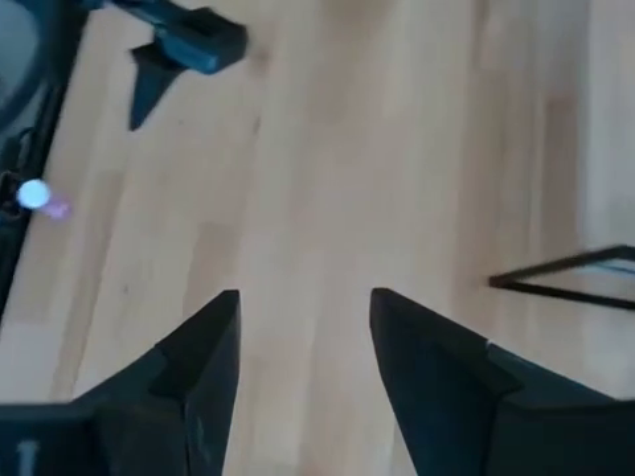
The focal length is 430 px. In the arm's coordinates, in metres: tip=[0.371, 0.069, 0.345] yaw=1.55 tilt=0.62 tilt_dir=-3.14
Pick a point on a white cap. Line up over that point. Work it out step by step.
White cap: pixel (33, 192)
Going straight down, the gripper lands at: (281, 338)
Gap right in the image ≈ -0.246 m
Gap up in the image ≈ 0.138 m
Image right, in the arm's axes = (cos(yaw), sin(yaw)) = (cos(1.55), sin(1.55)) = (0.021, 1.000)
Image up, in the arm's axes = (-sin(yaw), cos(yaw)) = (-1.000, 0.021)
Move = gap right * image right + gap up * image up = -0.246 * (0.021, 1.000) + 0.138 * (-1.000, 0.021) = (-0.143, -0.243) m
Target = tip + move = (0.371, 0.069) + (-0.143, -0.243) = (0.228, -0.174) m
Length of the move = sqrt((-0.143)^2 + (-0.243)^2) = 0.282 m
Lined up already (within 0.02 m)? 0.282 >= 0.02, so no
